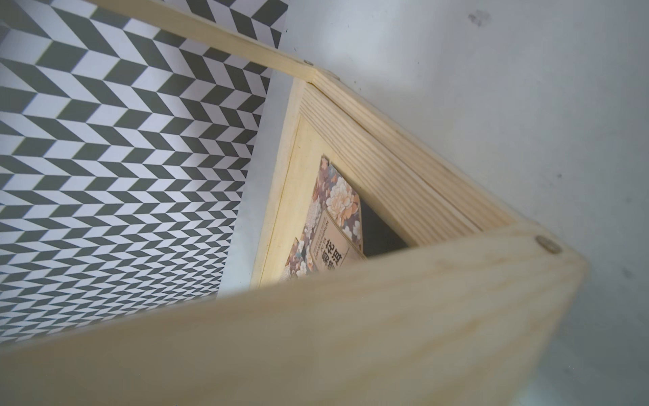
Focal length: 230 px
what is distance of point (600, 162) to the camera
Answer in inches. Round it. 3 inches.
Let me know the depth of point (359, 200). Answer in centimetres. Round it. 14 centimetres.
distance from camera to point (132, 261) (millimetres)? 444 millimetres.
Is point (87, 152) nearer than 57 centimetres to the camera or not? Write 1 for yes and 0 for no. 1
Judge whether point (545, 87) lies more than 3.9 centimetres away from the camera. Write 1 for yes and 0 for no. 1
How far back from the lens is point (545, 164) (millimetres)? 77 millimetres.
